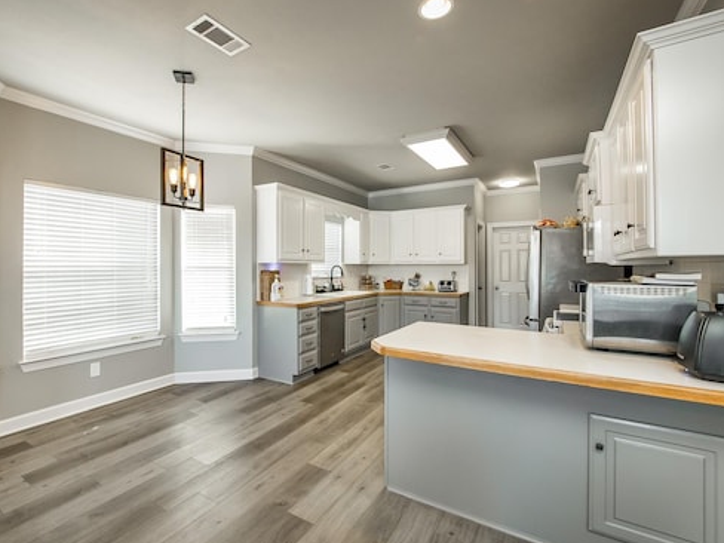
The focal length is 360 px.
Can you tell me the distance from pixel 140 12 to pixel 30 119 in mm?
1784

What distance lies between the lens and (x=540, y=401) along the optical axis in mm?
1821

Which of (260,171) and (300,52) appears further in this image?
(260,171)

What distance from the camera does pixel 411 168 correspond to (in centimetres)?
538

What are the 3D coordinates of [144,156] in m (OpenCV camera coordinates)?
(-2.34, -1.22, 3.67)

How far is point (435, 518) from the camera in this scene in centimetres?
200

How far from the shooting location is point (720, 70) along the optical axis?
4.87 feet

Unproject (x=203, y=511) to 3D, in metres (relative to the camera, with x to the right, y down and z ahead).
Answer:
(-0.90, 1.35, 1.94)

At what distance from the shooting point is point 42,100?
111 inches

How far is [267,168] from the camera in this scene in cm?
452

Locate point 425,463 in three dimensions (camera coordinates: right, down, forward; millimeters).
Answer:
(348, 1107, 2103)

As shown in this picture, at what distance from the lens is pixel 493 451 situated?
6.30 feet

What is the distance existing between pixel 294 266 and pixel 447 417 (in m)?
3.46

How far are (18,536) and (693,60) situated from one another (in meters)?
3.70

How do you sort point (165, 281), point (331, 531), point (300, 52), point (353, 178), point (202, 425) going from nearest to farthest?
point (331, 531) < point (300, 52) < point (202, 425) < point (165, 281) < point (353, 178)

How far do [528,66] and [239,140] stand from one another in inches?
112

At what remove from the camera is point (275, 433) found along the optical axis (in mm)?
2878

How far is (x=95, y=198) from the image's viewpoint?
325 centimetres

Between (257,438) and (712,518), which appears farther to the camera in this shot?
(257,438)

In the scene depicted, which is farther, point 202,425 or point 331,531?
point 202,425

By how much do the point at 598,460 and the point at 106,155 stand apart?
173 inches

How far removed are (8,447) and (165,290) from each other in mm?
1828

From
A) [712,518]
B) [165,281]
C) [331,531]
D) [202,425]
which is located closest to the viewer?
[712,518]
